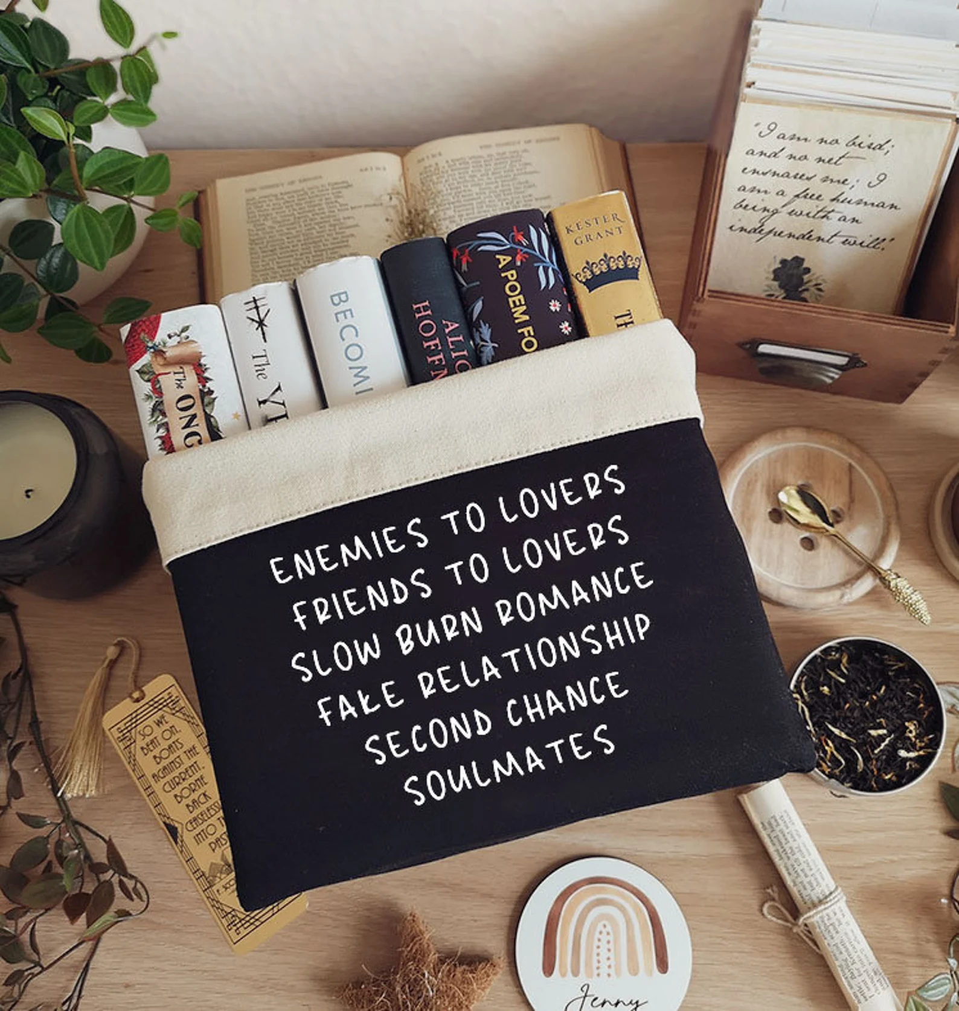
how long the open book is?

237 millimetres

how long the gold tassel is?

83 millimetres

Estimate the tin of loose leaf tea's real width, not how big it looks in the image.

77 millimetres

